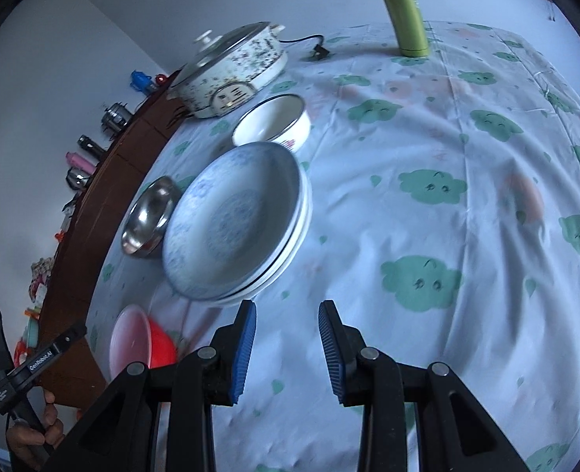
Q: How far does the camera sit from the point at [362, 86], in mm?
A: 298 mm
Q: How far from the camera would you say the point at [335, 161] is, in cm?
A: 25.7 cm
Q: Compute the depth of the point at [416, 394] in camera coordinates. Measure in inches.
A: 2.4 in
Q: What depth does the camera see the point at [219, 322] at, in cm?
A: 22.1 cm
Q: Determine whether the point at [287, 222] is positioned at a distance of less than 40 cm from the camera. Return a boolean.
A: true
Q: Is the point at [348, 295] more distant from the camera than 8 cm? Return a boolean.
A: true
